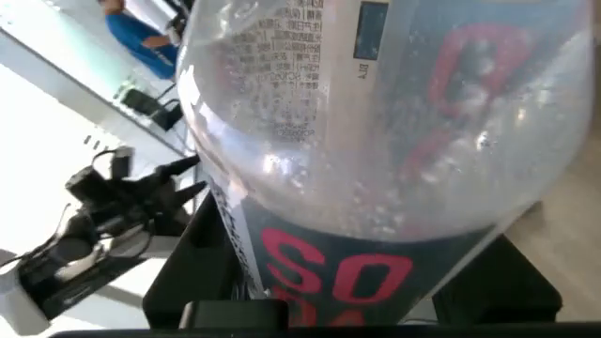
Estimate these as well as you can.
> Tell me how far into the scene the point at x=592, y=274 sits, measured from the camera. [cm] Digits only.
32.7
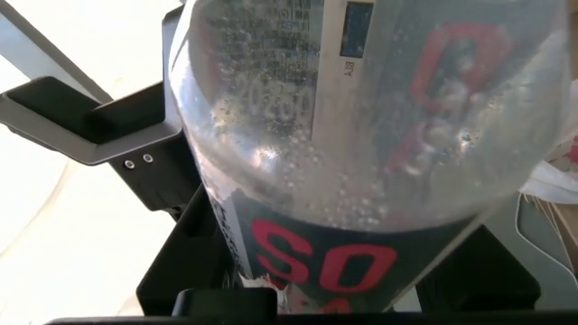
> Tell me how far into the scene the point at x=569, y=283 sits, measured from the camera. [cm] Digits only.
99.7
